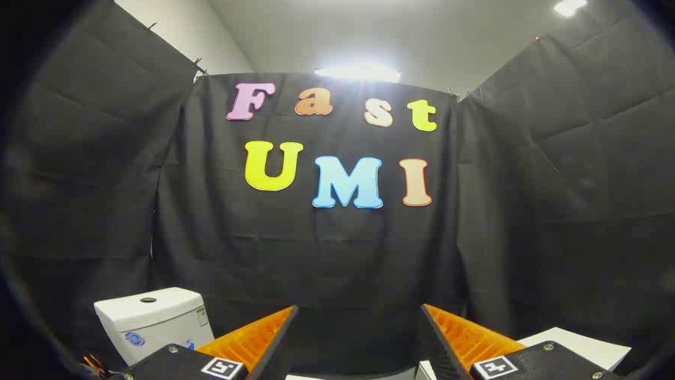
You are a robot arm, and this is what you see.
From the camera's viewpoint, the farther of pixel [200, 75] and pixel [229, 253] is pixel [200, 75].
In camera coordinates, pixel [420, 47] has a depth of 2.37 metres.
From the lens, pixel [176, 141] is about 1.21 metres away.
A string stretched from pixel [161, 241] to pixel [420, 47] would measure 3.21 metres.
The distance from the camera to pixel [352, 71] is 3.00 metres.
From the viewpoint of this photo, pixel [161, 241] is 1.02 metres away.
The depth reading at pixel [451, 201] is 1.15 metres.
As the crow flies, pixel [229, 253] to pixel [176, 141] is 0.81 metres.
